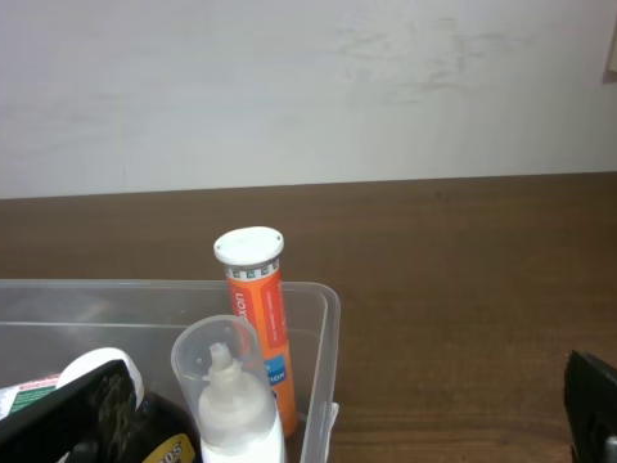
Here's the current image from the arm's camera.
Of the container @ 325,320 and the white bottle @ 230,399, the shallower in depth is the white bottle.
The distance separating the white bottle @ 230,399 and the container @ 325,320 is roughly 8.1 centimeters.
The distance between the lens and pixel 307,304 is 24.0 centimeters.
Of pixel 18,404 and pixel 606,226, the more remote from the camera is pixel 606,226.
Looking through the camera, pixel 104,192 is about 66.9 centimeters away.
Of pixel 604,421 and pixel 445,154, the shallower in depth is pixel 604,421.
